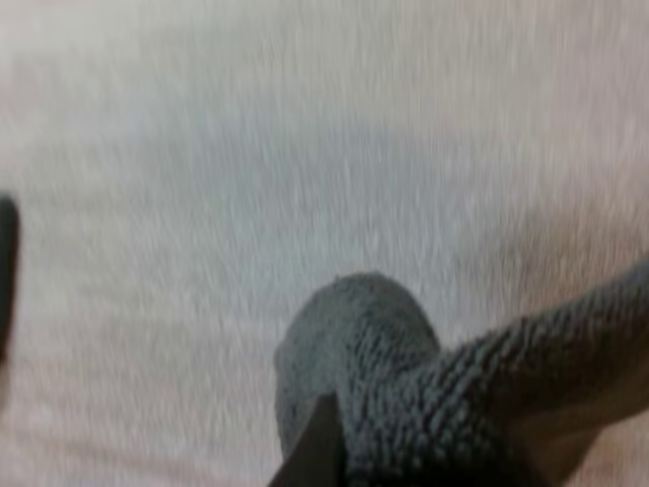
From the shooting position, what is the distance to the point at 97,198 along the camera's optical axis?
47.9 cm

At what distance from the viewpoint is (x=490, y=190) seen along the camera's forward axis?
1.300 ft

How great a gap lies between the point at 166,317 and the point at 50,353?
0.101 meters

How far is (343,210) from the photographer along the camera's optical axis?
0.425 meters

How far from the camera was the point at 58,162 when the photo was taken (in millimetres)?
497

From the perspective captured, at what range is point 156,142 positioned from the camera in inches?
18.67

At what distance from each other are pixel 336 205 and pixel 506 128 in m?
0.122

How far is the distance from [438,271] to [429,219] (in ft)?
0.114

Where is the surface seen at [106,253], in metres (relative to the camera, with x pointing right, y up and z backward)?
(-0.172, 0.000, -0.475)

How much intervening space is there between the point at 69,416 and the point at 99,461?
0.142ft

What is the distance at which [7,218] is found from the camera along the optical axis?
50.4 centimetres

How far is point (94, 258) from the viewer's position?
0.474 metres

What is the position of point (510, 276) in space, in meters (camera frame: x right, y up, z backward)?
(0.111, -0.015, -0.386)

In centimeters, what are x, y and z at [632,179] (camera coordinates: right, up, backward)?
(17.9, 4.4, -37.2)

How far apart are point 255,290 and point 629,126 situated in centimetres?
26.3

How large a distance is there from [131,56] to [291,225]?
197 millimetres

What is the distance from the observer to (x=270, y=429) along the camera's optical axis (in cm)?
41.8

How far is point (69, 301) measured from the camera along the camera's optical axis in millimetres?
475
